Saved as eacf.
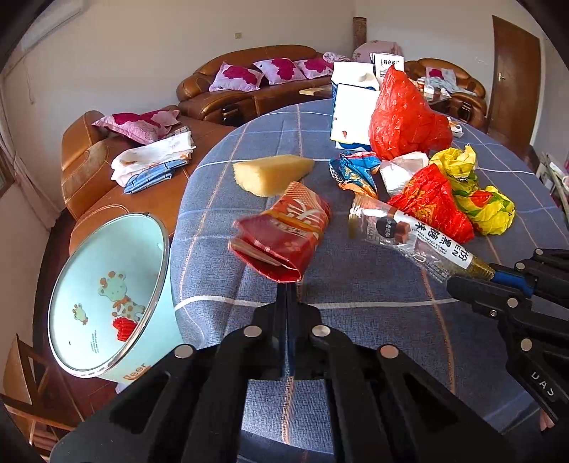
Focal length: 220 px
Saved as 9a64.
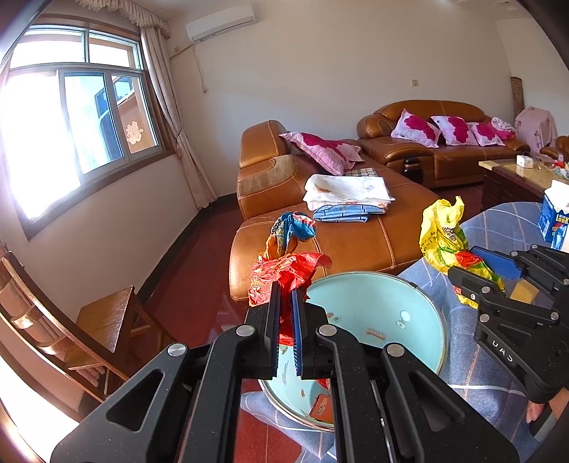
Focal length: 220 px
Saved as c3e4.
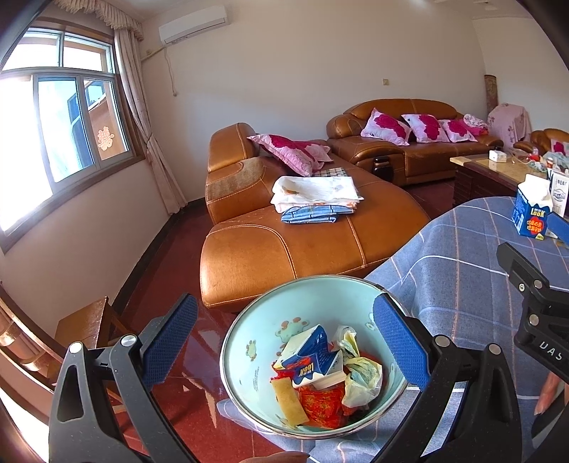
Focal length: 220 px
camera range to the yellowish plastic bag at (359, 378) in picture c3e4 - 25 cm
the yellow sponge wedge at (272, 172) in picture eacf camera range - 18 cm
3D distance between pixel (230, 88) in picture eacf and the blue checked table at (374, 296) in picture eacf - 214 cm
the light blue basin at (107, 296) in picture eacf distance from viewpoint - 26 cm
